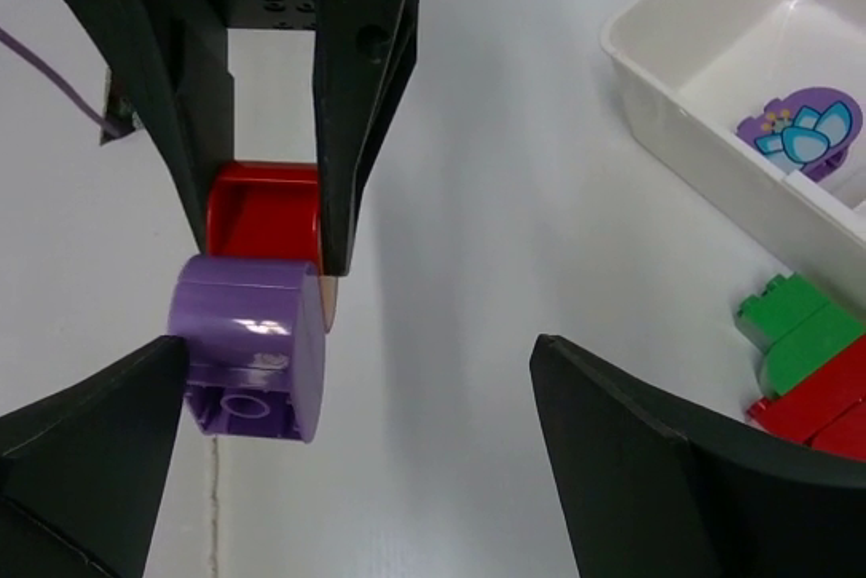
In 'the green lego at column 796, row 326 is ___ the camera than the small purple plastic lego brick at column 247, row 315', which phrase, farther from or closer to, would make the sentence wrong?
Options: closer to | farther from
closer to
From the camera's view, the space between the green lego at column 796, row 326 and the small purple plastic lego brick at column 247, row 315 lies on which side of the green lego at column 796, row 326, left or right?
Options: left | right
left
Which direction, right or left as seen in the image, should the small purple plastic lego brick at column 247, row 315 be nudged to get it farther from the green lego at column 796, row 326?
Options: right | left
left
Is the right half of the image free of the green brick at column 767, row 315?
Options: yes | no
no
